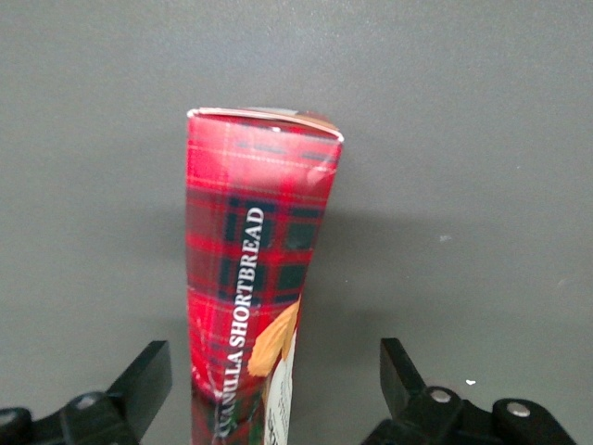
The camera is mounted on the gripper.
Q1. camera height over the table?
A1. The camera is at 20.2 centimetres.

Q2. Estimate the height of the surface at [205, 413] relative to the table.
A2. It's 10.3 centimetres up.

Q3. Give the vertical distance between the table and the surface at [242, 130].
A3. It's 10.4 centimetres up.

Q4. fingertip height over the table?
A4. The tips are 6.2 centimetres up.

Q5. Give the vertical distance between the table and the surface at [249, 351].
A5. It's 10.6 centimetres up.

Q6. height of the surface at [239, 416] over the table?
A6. Its height is 10.6 centimetres.

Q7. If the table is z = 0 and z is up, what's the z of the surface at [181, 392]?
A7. Its height is 0.0 centimetres.

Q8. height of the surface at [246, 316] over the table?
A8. It's 10.6 centimetres up.

